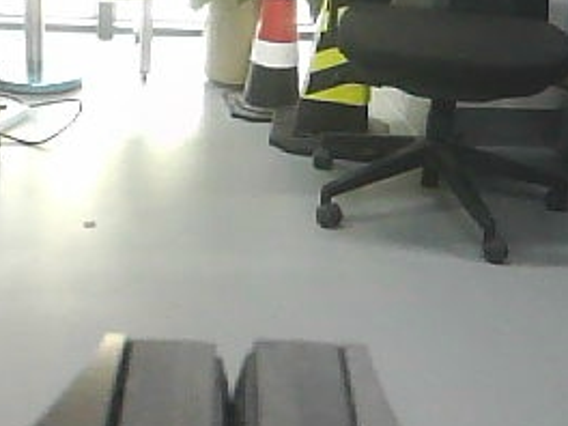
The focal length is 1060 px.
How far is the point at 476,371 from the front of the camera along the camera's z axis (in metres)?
1.930

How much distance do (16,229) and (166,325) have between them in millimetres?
520

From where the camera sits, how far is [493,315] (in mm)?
2146

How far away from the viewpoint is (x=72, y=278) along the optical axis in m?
2.123

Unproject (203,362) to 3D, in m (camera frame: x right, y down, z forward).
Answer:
(-0.009, 0.016, 0.115)

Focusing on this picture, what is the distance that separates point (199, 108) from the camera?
3.251 meters

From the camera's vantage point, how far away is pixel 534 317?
2.165 meters

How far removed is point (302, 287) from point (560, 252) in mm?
664

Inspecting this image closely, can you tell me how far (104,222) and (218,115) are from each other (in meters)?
0.893

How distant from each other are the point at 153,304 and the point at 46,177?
70.1 centimetres

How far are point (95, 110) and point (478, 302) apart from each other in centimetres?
143.5

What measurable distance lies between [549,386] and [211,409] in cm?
189.0

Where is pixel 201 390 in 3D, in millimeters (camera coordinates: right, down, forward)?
(-9, 18, 110)

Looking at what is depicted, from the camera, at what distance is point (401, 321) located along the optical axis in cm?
208.5

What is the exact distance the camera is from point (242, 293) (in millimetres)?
2140

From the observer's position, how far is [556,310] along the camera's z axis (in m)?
2.203

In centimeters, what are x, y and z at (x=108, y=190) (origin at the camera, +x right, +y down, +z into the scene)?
(-43.2, -5.6, 260.6)

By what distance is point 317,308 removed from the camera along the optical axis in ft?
6.909
